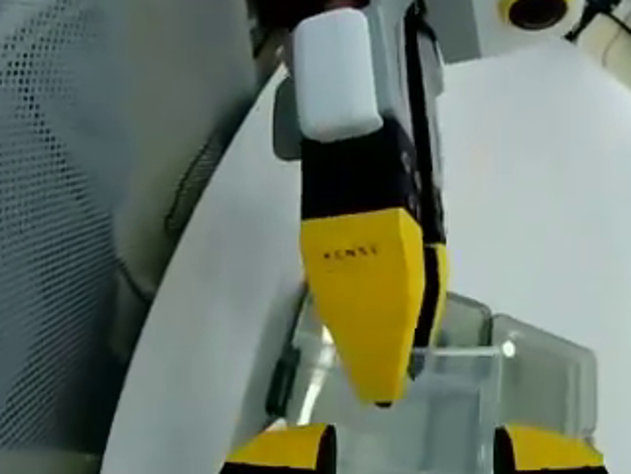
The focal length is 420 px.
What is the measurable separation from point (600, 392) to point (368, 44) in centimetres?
35.3

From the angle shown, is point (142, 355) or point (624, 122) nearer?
point (142, 355)

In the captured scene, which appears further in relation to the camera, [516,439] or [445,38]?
[445,38]

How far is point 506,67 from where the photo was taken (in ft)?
1.55

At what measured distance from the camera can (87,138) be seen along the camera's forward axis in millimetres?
212

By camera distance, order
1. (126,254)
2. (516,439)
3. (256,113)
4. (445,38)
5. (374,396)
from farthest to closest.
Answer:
(256,113), (126,254), (445,38), (374,396), (516,439)

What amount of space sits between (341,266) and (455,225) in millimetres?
241

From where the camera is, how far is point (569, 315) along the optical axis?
313 mm

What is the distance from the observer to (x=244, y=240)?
0.886ft

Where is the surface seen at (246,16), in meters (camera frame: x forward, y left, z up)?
(0.282, 0.060, 0.164)

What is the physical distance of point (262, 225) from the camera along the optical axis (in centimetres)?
27.8

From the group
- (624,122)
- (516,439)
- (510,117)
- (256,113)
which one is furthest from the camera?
(624,122)

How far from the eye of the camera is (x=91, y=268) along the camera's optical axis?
23.5 cm

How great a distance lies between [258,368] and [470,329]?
133 mm

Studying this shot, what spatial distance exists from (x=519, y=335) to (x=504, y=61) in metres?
0.40

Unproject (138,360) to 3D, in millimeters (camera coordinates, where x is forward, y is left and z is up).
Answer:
(219, 105, -69)

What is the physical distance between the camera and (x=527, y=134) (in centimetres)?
41.5

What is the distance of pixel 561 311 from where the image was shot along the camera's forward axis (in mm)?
313

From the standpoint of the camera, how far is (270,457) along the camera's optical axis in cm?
8.7

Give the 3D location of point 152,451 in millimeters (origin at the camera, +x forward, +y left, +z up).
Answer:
(197, 97, -115)

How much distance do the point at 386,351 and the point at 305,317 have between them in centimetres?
10.7

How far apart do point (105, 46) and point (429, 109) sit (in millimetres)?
182

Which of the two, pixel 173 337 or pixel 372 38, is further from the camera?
pixel 173 337
